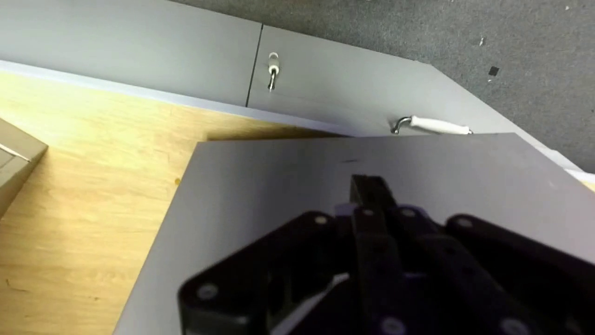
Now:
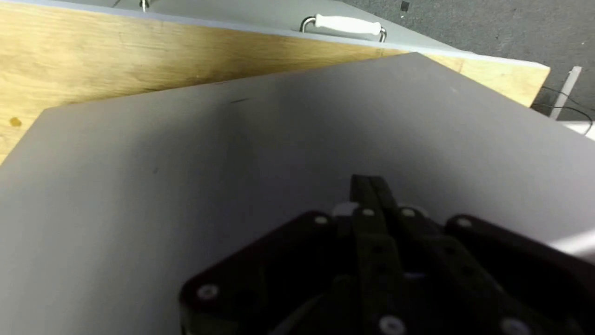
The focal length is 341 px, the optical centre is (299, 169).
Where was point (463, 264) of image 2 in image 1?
on the gripper
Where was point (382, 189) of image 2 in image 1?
on the gripper
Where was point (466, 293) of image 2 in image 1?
on the gripper
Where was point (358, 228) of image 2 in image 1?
on the gripper
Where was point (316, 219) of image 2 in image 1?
on the gripper
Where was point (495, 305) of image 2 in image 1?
on the gripper
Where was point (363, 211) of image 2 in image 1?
on the gripper
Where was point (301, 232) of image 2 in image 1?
on the gripper
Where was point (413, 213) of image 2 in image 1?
on the gripper
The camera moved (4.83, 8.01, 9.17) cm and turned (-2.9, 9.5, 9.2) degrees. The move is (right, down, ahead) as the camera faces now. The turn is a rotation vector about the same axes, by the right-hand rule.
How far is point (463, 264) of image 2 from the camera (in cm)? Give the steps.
Same point in image 1: it moves with the camera, so can't triangulate
Depth: about 9.1 cm
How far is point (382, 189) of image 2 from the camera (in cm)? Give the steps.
Same point in image 1: it moves with the camera, so can't triangulate
Depth: about 15.4 cm
